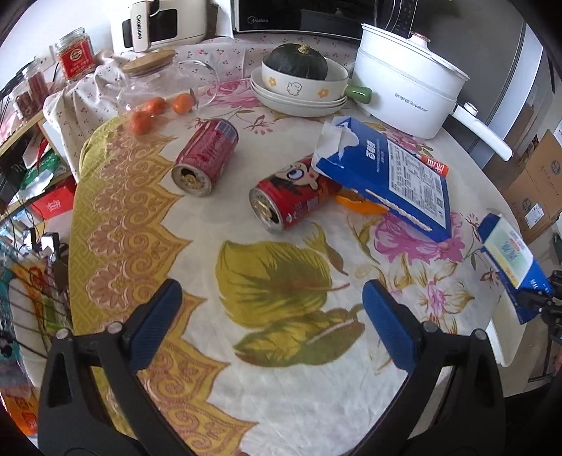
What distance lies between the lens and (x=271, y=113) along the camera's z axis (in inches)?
13.04

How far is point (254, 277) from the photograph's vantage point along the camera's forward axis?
0.618ft

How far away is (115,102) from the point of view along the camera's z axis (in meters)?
0.320

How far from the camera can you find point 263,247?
205mm

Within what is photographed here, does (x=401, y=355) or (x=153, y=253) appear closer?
(x=401, y=355)

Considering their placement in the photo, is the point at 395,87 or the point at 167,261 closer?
the point at 167,261

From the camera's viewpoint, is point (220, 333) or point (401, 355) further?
point (220, 333)

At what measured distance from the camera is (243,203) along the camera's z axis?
0.231 metres

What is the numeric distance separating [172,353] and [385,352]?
0.189 meters

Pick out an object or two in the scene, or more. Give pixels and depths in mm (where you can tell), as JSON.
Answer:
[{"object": "wire rack", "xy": [21, 280]}, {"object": "white pot", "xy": [404, 87], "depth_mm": 253}, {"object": "green squash", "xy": [297, 62], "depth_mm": 257}, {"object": "orange peel", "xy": [362, 207], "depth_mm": 226}, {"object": "large blue carton", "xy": [390, 175], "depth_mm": 184}]

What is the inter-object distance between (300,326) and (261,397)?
7.2 centimetres

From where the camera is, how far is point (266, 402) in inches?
5.06

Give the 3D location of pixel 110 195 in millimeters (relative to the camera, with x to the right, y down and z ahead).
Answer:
(-214, -34, 227)

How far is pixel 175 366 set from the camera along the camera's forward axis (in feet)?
0.455

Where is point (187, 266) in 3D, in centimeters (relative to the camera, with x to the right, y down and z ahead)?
(-7.9, 4.3, 18.9)

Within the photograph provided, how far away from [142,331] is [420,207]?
23.9 centimetres

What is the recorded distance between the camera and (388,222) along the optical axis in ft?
0.747

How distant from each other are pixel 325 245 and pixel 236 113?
0.262 metres
